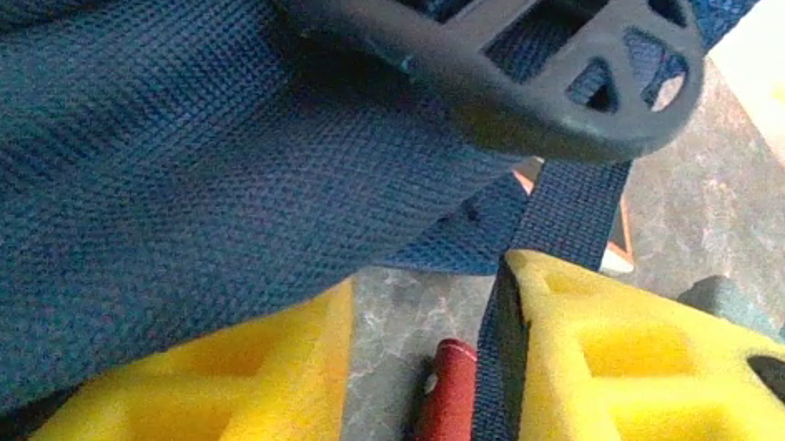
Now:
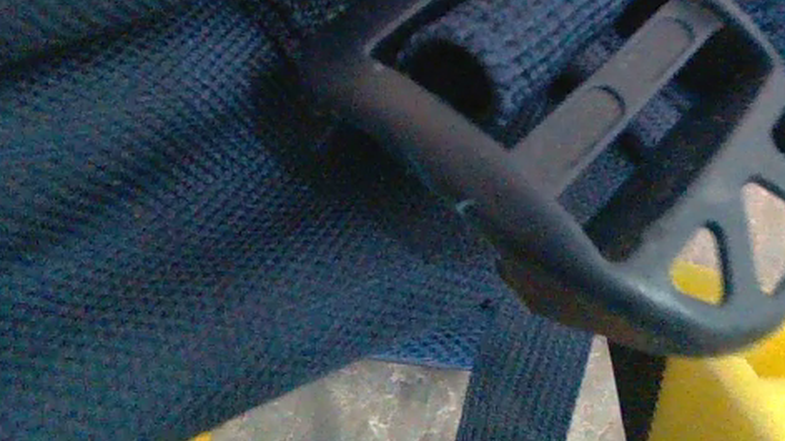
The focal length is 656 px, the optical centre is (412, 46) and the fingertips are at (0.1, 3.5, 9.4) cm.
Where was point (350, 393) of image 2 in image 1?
[350, 291]
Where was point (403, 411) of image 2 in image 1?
[396, 309]
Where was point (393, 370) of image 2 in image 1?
[388, 274]
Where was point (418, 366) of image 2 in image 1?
[412, 271]
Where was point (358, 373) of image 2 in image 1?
[357, 276]
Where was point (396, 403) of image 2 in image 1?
[390, 302]
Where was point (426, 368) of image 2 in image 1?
[419, 273]
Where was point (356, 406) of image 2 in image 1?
[354, 302]
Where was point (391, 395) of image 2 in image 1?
[385, 295]
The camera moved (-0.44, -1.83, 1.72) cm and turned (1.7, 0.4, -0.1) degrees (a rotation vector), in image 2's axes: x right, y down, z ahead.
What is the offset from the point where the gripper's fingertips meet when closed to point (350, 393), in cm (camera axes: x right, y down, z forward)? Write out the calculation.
Same point in image 1: (350, 291)
Lens distortion: small
Without the rotation = (350, 291) rotated by (-1.7, -0.4, 0.1) degrees = (344, 313)
Shift in y = 313 - 393 = -80 px
Pixels from centre = 313 - 46 = 267 px
Depth = (focal length * move down - pixels from centre * move ahead) / shift = (656 * (-1.83) - 267 * 1.72) / (-80) = (-1200.48 - 459.24) / (-80) = -1659.72 / (-80) = 20.7 cm
Right of the camera = (x - centre x) * depth / focal length = (350 - 412) * 20.7 / 656 = -2.0 cm
Down from the camera = (y - centre y) * depth / focal length = (393 - 46) * 20.7 / 656 = 10.9 cm
From the fingertips = (right, down, depth) - fingertips = (-2.0, 10.9, 20.7) - (0.1, 3.5, 9.4) = (-2.1, 7.4, 11.3) cm
If I closed now, would that point be between the fingertips? no
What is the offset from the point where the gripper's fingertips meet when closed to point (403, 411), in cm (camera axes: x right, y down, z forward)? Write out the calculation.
Same point in image 1: (396, 309)
Lens distortion: small
Without the rotation = (396, 309) rotated by (-1.7, -0.4, 0.1) degrees = (391, 332)
Shift in y = 332 - 411 = -79 px
Pixels from centre = 332 - 46 = 286 px
Depth = (focal length * move down - pixels from centre * move ahead) / shift = (656 * (-1.83) - 286 * 1.72) / (-79) = (-1200.48 - 491.92) / (-79) = -1692.4 / (-79) = 21.4 cm
Right of the camera = (x - centre x) * depth / focal length = (403 - 412) * 21.4 / 656 = -0.3 cm
Down from the camera = (y - centre y) * depth / focal length = (411 - 46) * 21.4 / 656 = 11.9 cm
From the fingertips = (right, down, depth) - fingertips = (-0.3, 11.9, 21.4) - (0.1, 3.5, 9.4) = (-0.4, 8.4, 12.0) cm
If I closed now, would that point be between the fingertips? no
